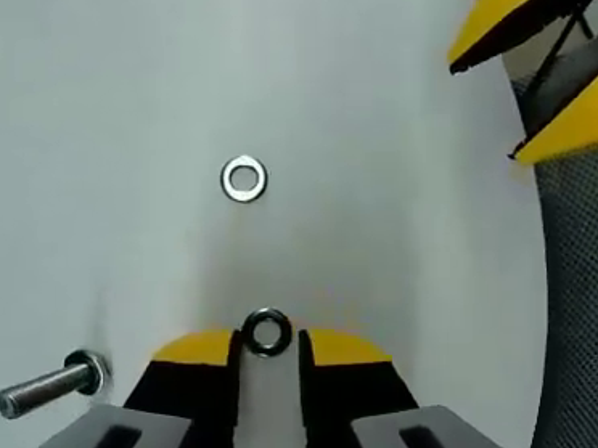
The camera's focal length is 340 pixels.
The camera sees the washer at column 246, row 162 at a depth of 147 mm.
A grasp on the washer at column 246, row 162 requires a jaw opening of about 19 mm.
